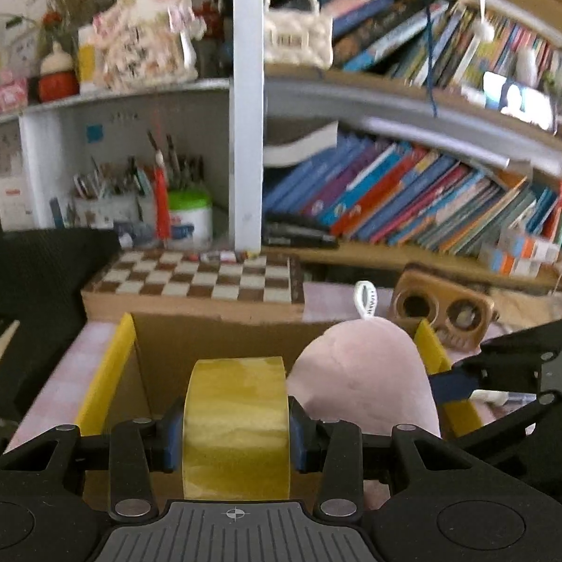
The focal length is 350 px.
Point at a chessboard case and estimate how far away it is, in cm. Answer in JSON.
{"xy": [258, 289], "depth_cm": 43.2}
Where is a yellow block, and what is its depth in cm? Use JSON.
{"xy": [237, 446], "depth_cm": 11.4}
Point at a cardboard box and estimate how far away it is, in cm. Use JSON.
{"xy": [143, 374], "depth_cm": 28.8}
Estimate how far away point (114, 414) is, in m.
0.221
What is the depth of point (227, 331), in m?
0.266
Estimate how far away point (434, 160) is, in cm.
49.4
